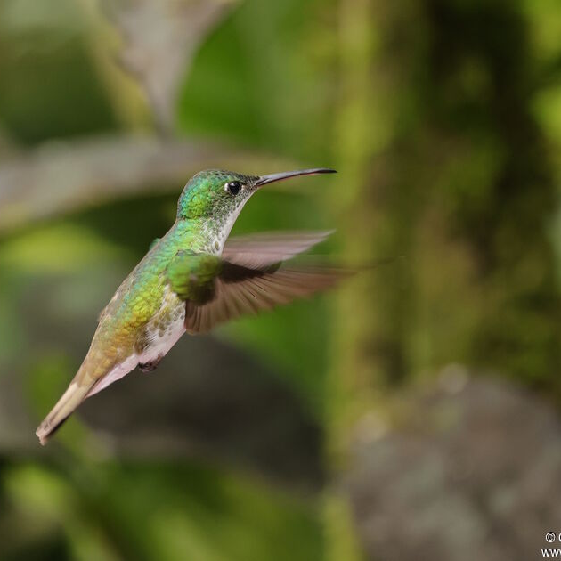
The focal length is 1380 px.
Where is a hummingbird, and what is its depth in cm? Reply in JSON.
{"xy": [193, 285], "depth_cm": 33.3}
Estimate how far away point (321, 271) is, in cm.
33.6
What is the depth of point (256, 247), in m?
0.37
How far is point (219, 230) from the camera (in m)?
0.33
